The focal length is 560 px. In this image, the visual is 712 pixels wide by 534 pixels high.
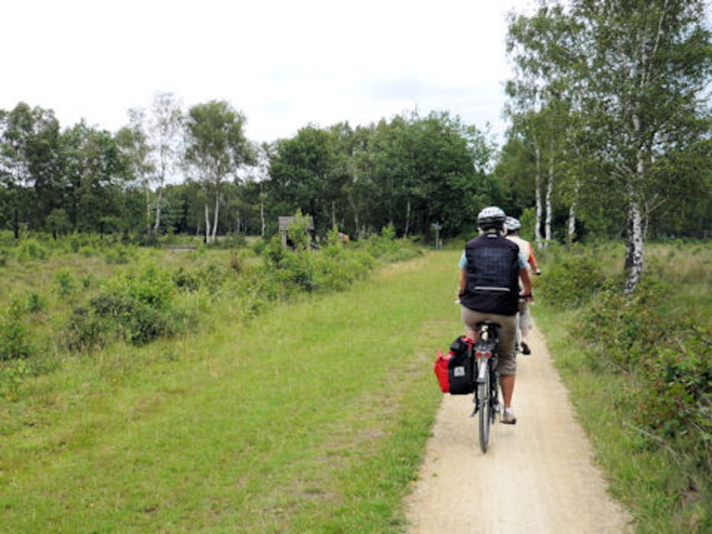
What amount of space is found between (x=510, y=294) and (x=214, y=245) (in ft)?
166

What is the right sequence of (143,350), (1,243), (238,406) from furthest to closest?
(1,243) → (143,350) → (238,406)

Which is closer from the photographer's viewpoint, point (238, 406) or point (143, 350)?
point (238, 406)

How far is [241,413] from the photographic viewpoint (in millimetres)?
6742

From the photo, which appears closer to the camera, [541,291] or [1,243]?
[541,291]

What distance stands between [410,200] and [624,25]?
40427mm

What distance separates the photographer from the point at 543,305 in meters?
14.4

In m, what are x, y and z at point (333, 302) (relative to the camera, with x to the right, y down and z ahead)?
(-0.63, 1.01, 15.81)

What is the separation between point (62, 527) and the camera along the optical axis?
4223mm

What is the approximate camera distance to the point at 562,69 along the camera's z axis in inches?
717

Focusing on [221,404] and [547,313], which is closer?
[221,404]

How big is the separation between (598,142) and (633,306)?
7.21 meters

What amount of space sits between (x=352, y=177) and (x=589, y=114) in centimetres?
4711

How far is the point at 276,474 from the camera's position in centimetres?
495

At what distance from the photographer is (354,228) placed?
63.1 meters

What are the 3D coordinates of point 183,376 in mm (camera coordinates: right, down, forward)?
(-2677, 1700, 8625)

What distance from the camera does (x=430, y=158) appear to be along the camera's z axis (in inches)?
2079

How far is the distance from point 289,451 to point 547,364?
4839 millimetres

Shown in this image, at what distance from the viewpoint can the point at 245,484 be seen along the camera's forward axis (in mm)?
4816

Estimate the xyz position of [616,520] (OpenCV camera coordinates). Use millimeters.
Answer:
(1822, 1771, 3879)

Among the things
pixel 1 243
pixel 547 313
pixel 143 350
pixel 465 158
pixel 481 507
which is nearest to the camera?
pixel 481 507

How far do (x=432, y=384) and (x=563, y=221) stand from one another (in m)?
49.2

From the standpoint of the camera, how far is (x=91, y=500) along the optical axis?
15.3 feet
